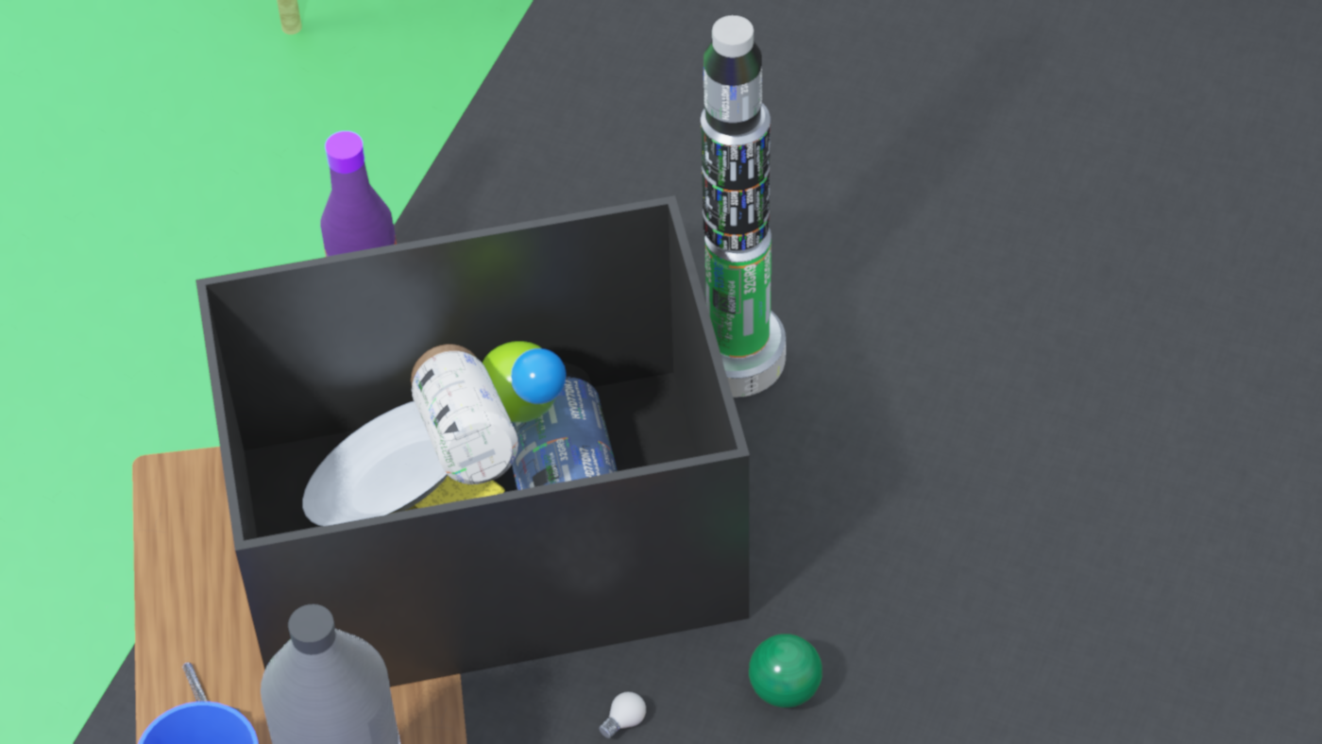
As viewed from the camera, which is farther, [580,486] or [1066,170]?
[1066,170]

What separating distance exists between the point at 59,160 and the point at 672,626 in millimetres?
1876

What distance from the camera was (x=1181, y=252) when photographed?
2.510 m

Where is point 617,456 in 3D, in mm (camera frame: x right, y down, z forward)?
(-36, 70, 2385)

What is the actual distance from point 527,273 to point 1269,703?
0.671 metres

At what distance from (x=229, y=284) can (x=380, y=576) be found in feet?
0.887

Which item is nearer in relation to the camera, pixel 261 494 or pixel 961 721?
pixel 961 721

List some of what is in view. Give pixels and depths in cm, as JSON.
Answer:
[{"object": "bottle", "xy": [733, 77], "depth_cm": 214.7}, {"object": "jar", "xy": [463, 415], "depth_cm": 214.9}]

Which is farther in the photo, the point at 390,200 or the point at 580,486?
the point at 390,200

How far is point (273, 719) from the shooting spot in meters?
1.969

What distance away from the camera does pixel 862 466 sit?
2.377 metres

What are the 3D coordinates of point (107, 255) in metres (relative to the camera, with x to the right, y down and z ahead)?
(-0.728, -0.153, 3.783)

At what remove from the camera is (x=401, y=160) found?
12.711 ft

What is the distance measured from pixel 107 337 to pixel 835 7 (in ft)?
4.454

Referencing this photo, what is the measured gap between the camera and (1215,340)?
2450 millimetres

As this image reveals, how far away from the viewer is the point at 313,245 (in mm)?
3785

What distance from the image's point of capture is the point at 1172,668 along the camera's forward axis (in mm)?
2251

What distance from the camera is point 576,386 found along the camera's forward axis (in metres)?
2.336
